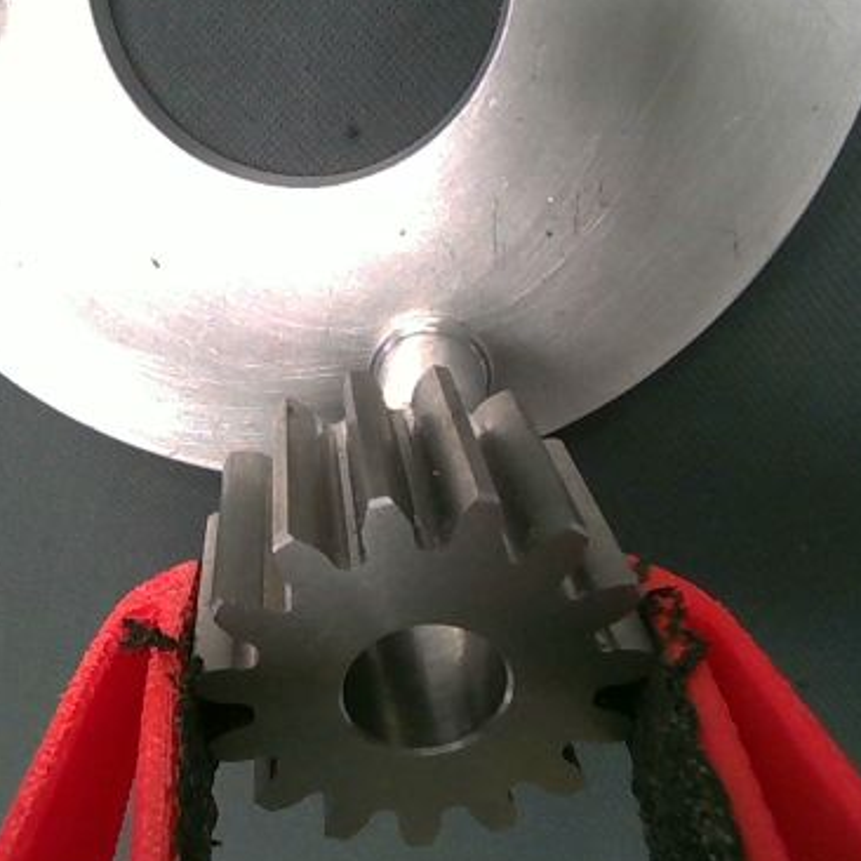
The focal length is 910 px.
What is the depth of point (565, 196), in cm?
11.6
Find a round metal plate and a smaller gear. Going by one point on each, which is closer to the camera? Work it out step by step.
Round metal plate: at (652, 123), depth ~ 11.1 cm
Smaller gear: at (417, 612), depth ~ 7.7 cm
Depths: 7.7 < 11.1
Closer to the camera: smaller gear
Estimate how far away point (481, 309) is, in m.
0.122
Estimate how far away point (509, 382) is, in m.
0.126
